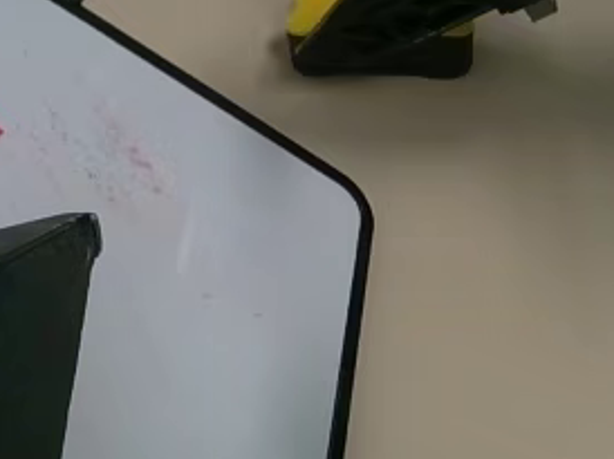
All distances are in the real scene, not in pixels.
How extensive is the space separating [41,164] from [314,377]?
0.088 meters

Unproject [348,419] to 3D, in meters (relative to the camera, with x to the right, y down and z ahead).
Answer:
(0.011, 0.050, 0.235)

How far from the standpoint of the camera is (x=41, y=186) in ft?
0.669

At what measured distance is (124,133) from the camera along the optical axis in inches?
9.10

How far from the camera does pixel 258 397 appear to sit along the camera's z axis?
219mm

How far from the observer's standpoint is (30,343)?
81 mm

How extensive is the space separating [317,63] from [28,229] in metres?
0.236

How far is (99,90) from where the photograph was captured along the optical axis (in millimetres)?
233

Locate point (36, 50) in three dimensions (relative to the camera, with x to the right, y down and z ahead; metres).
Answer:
(-0.069, -0.046, 0.224)

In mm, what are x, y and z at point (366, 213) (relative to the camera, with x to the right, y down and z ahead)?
(19, -5, 290)

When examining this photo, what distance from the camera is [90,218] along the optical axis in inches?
4.26

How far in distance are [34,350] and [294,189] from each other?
195 mm

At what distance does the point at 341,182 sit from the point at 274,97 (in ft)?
0.182

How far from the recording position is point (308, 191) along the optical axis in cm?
27.9

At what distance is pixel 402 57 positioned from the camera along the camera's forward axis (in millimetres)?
322

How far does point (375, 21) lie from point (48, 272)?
231mm

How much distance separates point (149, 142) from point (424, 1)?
0.113 m

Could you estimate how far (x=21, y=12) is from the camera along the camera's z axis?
0.742 ft
